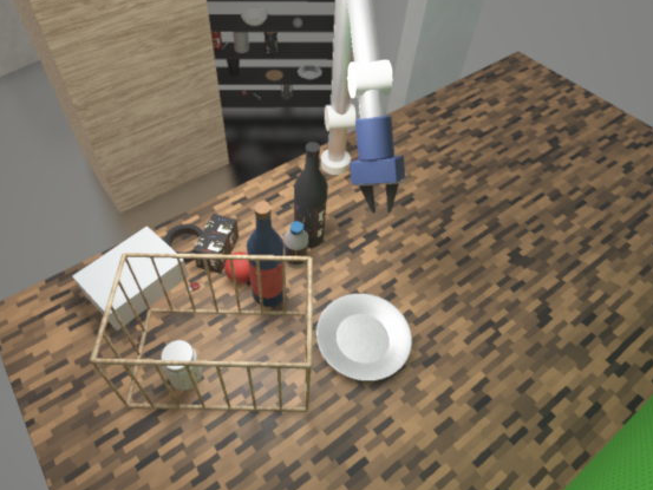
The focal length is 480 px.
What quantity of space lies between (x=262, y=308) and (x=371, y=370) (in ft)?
0.88

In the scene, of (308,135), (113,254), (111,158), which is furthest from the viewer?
(308,135)

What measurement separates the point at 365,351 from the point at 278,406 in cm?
22.0

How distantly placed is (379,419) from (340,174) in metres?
0.68

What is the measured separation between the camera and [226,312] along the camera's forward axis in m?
1.08

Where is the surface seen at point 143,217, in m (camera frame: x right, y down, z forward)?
(-0.919, -0.136, 2.370)

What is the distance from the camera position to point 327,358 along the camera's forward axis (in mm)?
1018

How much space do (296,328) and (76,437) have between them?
1.578 feet

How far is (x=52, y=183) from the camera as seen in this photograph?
247.2 centimetres

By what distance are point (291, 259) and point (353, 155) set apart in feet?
1.98

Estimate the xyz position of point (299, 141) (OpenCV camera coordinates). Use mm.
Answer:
(-161, -601, 2775)

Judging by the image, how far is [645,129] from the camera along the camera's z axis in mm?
1568

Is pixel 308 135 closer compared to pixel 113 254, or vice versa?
pixel 113 254

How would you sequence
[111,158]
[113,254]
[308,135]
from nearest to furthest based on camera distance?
[113,254], [111,158], [308,135]

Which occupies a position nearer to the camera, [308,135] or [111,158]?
[111,158]

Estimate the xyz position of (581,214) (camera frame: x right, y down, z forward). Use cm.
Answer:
(68.0, -8.3, 133.3)

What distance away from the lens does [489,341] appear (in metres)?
1.09

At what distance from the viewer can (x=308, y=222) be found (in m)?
1.13

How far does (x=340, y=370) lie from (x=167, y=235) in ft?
1.76

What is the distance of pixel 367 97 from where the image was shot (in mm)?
896

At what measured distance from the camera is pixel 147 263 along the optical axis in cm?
106.8

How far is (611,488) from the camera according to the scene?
69.0cm
